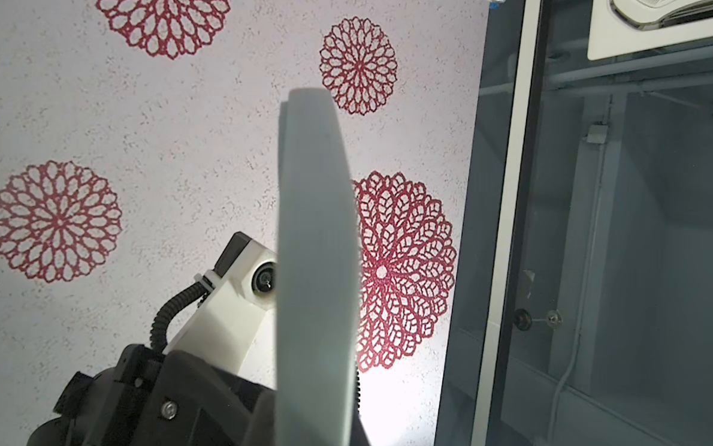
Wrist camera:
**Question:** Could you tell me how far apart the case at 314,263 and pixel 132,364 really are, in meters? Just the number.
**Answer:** 0.197

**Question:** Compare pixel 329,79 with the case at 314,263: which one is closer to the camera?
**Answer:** case at 314,263

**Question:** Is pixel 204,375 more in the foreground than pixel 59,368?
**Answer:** yes

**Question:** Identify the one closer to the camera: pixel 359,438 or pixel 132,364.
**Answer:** pixel 359,438

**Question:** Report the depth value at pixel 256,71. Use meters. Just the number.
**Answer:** 0.663

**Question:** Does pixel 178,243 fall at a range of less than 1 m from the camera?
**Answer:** yes

